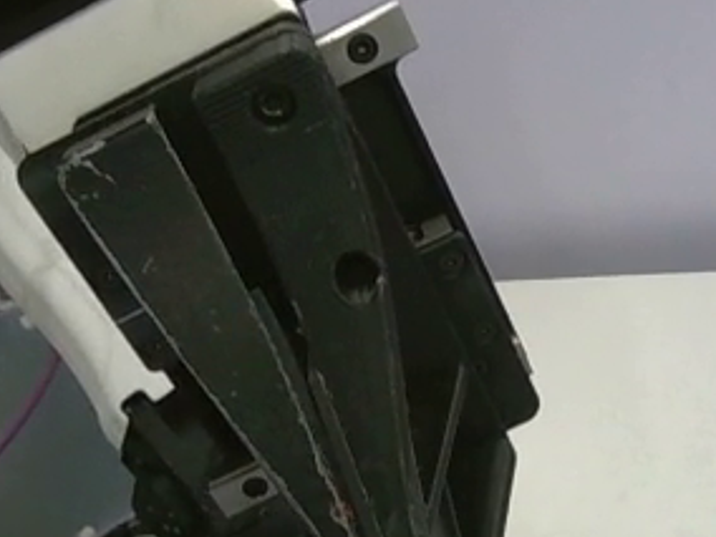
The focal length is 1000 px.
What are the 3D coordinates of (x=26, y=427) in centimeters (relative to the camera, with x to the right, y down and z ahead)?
(-22.1, 10.7, 66.9)

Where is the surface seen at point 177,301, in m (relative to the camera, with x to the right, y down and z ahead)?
(-0.030, 0.006, 0.170)

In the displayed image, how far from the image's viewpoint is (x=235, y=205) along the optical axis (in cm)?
17.3

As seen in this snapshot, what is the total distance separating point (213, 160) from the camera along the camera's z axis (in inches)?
6.81

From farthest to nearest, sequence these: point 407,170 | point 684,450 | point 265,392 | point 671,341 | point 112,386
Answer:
point 671,341 → point 684,450 → point 112,386 → point 407,170 → point 265,392

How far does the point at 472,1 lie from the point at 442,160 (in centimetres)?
11.4

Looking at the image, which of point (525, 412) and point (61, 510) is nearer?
point (525, 412)

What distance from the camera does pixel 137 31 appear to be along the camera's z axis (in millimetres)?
175

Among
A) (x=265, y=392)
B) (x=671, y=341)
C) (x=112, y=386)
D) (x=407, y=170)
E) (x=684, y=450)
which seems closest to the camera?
(x=265, y=392)

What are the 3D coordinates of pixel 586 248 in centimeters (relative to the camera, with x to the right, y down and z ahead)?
(16.9, -1.4, 73.1)

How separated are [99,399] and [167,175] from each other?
1.078 feet

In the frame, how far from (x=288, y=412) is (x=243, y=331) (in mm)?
16

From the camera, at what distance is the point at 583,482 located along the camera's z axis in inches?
22.45

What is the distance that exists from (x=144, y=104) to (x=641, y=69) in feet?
1.746

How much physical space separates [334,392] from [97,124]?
0.203 feet

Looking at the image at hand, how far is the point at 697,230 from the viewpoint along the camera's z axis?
0.714 metres

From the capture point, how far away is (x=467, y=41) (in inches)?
25.45

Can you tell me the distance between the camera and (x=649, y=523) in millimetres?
539

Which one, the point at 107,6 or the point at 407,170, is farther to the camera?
the point at 407,170

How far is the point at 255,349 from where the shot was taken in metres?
0.167

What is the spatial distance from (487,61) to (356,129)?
0.481 meters

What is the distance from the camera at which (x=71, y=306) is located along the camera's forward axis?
47.7 cm

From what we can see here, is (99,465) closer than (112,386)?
No
